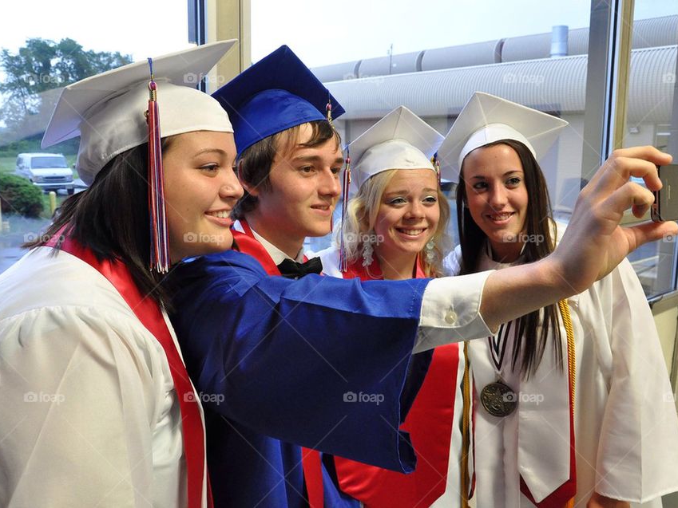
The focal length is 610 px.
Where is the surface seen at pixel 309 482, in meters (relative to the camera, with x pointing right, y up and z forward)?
(-0.06, -0.46, 1.22)

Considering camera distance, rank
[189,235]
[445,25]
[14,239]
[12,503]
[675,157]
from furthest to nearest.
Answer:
[675,157] → [445,25] → [14,239] → [189,235] → [12,503]

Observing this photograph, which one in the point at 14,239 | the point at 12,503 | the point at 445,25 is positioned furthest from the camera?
the point at 445,25

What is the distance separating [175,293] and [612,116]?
8.10 feet

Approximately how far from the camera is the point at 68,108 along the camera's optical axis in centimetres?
101

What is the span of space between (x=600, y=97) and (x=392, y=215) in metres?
1.70

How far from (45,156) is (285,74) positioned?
2.16 feet

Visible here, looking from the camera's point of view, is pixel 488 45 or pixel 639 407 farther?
pixel 488 45

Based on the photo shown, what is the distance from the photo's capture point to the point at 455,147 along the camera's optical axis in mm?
1805

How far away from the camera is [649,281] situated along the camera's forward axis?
11.4 ft

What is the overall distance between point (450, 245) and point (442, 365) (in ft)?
1.86

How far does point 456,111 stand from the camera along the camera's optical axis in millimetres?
2678

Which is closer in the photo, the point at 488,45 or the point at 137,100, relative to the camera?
the point at 137,100

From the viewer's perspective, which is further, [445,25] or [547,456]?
[445,25]

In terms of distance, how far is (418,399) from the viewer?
1.53 meters

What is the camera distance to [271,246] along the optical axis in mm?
1332

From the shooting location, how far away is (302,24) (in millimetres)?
2039

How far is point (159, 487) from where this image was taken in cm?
93

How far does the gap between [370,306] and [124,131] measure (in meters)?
0.49

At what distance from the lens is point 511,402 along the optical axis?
1.54m

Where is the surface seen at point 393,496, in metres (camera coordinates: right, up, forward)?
(0.13, -0.59, 1.47)

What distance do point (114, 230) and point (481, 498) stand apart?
3.85ft

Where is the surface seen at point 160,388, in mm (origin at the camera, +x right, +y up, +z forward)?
(-263, -199, 903)
